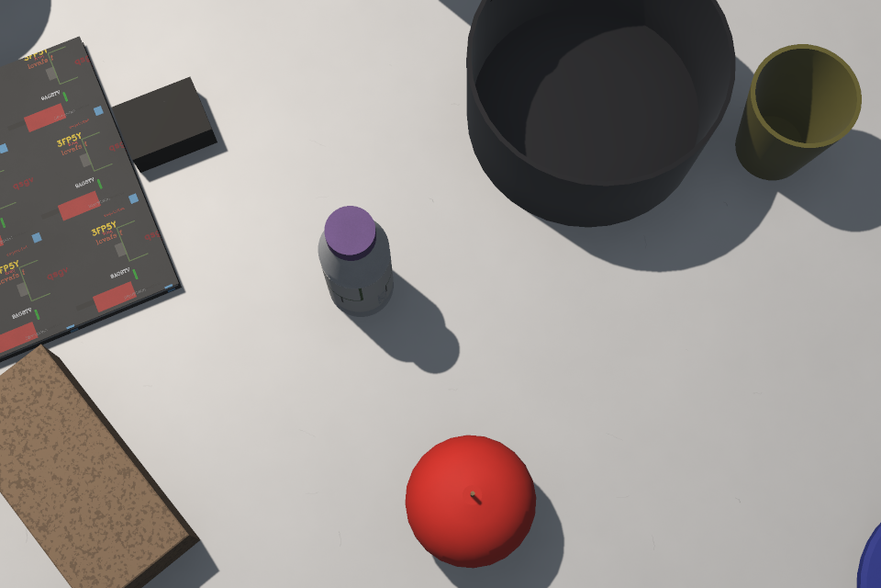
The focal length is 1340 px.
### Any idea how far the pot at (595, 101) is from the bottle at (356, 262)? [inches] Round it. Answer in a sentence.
The pot at (595, 101) and the bottle at (356, 262) sit about 9 inches from each other.

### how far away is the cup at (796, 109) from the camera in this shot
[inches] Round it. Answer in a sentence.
Judging by eye, the cup at (796, 109) is 36 inches from the camera.

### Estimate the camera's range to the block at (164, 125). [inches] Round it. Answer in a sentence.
In camera coordinates, the block at (164, 125) has a depth of 36 inches.

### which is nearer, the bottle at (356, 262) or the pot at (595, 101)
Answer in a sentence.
In the depth comparison of the bottle at (356, 262) and the pot at (595, 101), the closer one is the bottle.

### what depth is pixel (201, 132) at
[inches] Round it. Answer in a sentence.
Judging by eye, pixel (201, 132) is 36 inches from the camera.

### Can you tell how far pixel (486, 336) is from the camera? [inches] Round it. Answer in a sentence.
Measured from the camera, pixel (486, 336) is 35 inches away.

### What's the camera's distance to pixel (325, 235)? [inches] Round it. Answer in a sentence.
Relative to the camera, pixel (325, 235) sits at a depth of 31 inches.

